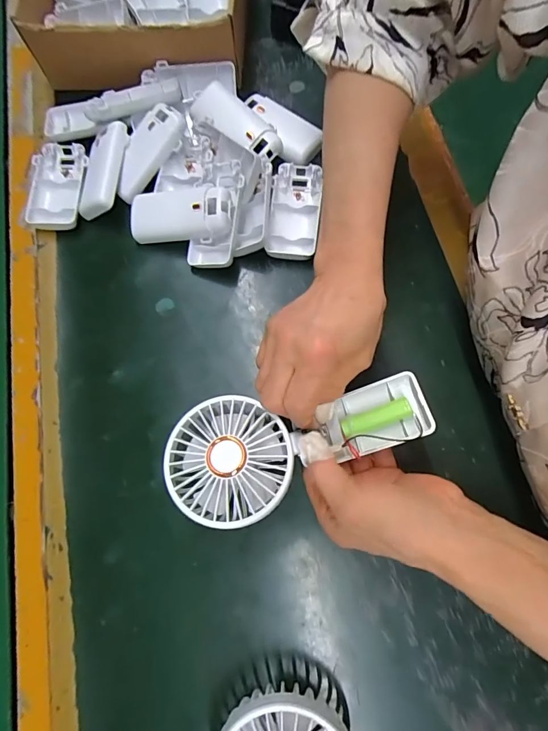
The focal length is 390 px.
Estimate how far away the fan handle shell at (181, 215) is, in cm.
34.5
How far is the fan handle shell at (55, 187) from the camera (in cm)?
37.4
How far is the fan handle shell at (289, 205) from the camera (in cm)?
35.6
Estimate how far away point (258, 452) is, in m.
0.242
